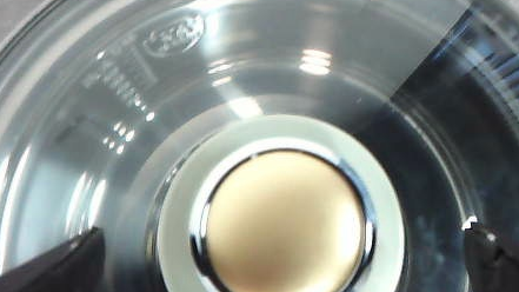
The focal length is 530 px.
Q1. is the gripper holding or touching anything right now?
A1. No, the dark tips at the left and right edges don't appear to be gripping anything.

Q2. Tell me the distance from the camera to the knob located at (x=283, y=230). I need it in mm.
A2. 141

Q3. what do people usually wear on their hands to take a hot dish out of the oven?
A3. oven mitts

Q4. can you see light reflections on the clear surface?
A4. Yes, there are several bright reflections on it.

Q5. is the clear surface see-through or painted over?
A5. see-through

